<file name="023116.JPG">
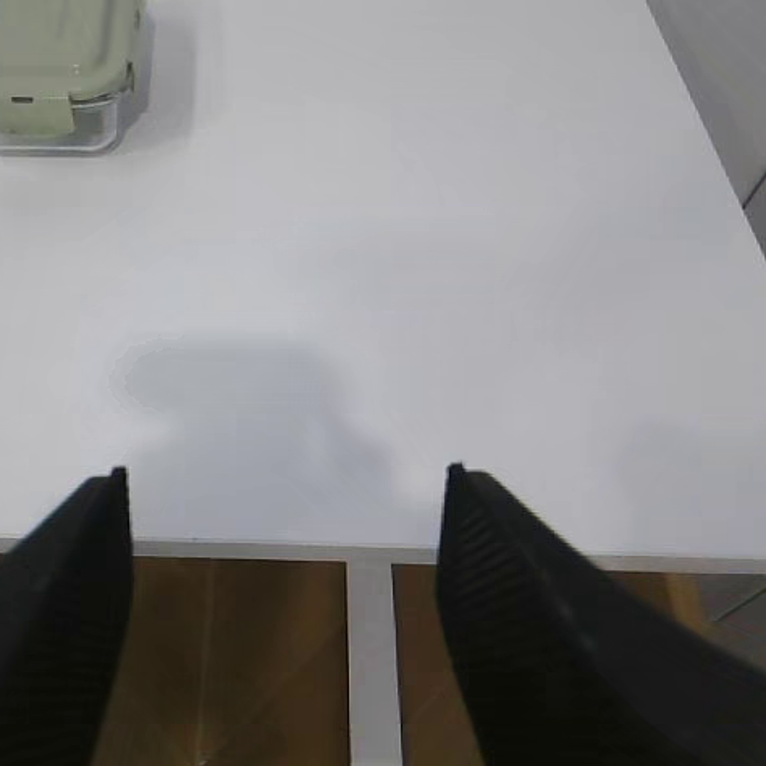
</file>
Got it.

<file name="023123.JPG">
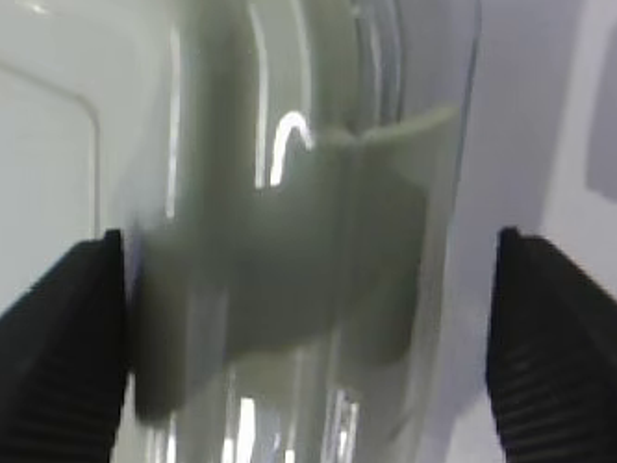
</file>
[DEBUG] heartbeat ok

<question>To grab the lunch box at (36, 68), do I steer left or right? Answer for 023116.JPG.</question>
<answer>left</answer>
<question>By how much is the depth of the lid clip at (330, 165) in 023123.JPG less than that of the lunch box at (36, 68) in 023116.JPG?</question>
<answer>30.3 cm</answer>
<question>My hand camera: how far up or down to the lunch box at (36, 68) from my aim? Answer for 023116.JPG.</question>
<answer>3.9 cm up</answer>
